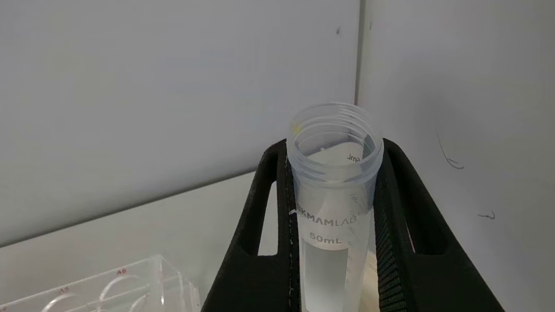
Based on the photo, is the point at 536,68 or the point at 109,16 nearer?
the point at 536,68

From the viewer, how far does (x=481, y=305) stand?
8.4cm

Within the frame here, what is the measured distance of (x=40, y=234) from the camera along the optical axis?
1.158 feet

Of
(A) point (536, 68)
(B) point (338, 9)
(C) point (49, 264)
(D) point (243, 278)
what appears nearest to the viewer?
(D) point (243, 278)

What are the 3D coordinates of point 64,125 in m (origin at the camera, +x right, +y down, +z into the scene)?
(-0.159, -0.023, 0.270)

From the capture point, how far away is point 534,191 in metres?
0.149

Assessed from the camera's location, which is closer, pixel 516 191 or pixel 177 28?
pixel 516 191

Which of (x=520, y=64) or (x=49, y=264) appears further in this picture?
(x=49, y=264)

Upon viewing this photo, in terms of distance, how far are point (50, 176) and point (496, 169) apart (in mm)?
333

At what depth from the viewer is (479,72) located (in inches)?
6.43

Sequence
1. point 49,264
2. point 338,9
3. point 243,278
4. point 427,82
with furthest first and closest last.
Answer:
point 49,264, point 338,9, point 427,82, point 243,278

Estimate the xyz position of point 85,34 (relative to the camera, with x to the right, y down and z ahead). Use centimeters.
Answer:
(-12.0, -7.6, 22.7)

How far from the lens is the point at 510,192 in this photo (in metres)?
0.165

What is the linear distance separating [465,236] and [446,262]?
14.7 centimetres

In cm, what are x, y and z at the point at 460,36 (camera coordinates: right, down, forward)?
(9.3, -6.1, 16.9)

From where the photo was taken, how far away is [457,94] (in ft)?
0.607

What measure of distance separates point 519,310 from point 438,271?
14.2 cm

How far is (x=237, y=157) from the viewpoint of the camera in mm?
351

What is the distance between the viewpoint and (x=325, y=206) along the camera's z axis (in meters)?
0.145

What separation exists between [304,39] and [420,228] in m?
0.197

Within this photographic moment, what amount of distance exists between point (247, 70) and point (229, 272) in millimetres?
206

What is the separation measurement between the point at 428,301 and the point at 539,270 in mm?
120

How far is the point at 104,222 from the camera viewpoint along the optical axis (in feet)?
1.122
